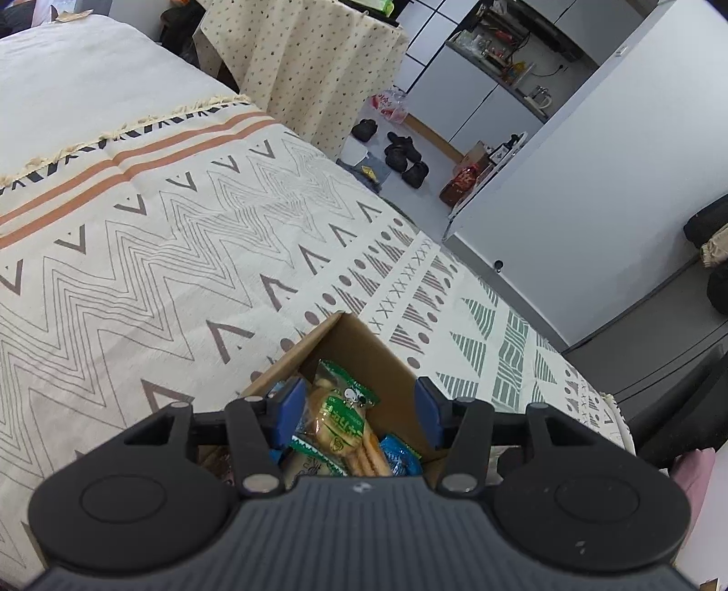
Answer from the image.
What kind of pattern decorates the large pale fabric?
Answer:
It has geometric markings, including zigzags, V shapes, triangles and stripes.
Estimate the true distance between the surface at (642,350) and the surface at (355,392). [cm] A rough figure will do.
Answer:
148 cm.
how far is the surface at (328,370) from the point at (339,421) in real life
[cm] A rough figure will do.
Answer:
4 cm.
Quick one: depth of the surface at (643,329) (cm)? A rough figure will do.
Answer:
113 cm.
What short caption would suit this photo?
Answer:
Gripper above a box of packets
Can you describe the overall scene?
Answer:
A black two-sided gripper is held over an open cardboard box containing shiny packets, which rests on a patterned, light-coloured fabric. Behind it is a room with shoes on the floor, pale cabinets and a counter with various items on it.
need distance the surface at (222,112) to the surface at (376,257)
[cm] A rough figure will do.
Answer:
36 cm.
